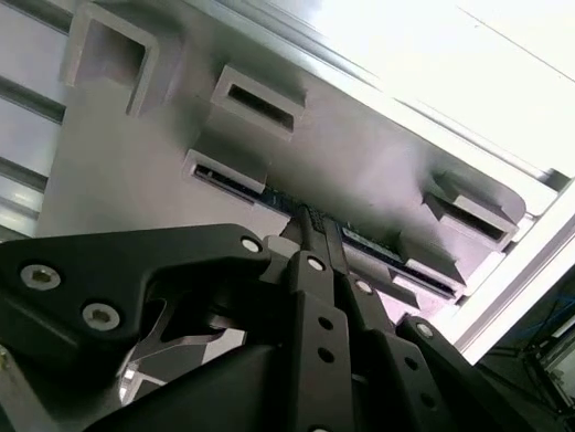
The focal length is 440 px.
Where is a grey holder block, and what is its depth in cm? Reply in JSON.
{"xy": [240, 94], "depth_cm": 17.5}
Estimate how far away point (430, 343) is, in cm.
11.8
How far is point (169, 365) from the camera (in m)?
0.239
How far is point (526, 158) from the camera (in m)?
0.207
